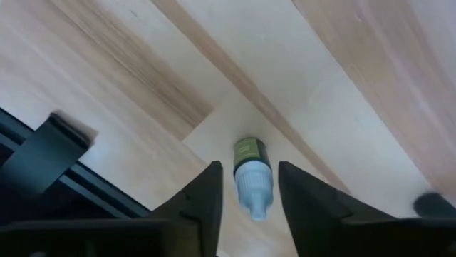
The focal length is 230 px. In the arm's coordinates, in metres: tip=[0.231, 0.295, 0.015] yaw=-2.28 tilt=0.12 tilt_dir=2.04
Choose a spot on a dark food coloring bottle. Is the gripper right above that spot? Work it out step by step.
Dark food coloring bottle: at (252, 166)
Where the gripper would land: (250, 169)
Error right in the picture ≈ 0.001 m
Error up in the picture ≈ 0.005 m
Picture right, in the arm's axes = (cos(yaw), sin(yaw)) = (cos(-2.28), sin(-2.28)) = (-0.651, -0.759)
Picture up, in the arm's axes = (-sin(yaw), cos(yaw)) = (0.759, -0.651)
Move = error right · picture right + error up · picture up = 0.001 · (-0.651, -0.759) + 0.005 · (0.759, -0.651) = (0.003, -0.004) m
Target = tip + move = (0.231, 0.295) + (0.003, -0.004) = (0.234, 0.291) m
Length of the move = √(0.003² + (-0.004)²) = 0.005 m
Lined up (within 0.02 m)? 0.005 < 0.02, so yes
